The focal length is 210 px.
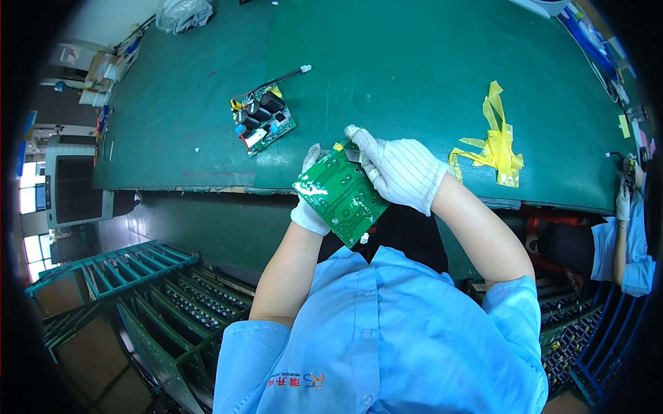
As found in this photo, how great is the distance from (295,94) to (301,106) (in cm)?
3.4

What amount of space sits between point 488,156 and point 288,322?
1.497 ft

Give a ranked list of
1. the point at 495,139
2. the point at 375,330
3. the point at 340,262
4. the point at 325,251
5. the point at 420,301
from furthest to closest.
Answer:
1. the point at 325,251
2. the point at 340,262
3. the point at 495,139
4. the point at 420,301
5. the point at 375,330

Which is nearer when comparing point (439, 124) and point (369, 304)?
point (369, 304)

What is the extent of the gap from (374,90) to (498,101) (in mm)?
253

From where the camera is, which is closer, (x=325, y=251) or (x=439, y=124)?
(x=439, y=124)

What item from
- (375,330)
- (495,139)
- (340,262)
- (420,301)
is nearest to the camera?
(375,330)

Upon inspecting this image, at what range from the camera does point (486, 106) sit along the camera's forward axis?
0.306 m

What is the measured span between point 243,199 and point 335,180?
3.735ft

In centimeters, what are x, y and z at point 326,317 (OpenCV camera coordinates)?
(-1.6, 14.3, 24.8)

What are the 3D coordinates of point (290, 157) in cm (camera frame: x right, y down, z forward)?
(-9.3, -9.5, 39.4)

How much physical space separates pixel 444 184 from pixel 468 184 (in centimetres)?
14.2

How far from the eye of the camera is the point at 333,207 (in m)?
0.285

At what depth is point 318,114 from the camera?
375mm

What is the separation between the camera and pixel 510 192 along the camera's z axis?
31.0 cm

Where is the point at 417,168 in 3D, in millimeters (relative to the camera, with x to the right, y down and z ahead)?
(95, -47, 242)

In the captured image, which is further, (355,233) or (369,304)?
(355,233)

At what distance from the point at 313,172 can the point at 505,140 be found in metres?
0.355

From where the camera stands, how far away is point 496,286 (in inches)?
8.84

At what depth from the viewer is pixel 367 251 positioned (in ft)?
1.513

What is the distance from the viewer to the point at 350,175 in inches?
11.58

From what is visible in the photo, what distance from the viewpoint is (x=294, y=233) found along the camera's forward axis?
32.5cm

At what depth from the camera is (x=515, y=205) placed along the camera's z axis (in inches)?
12.19
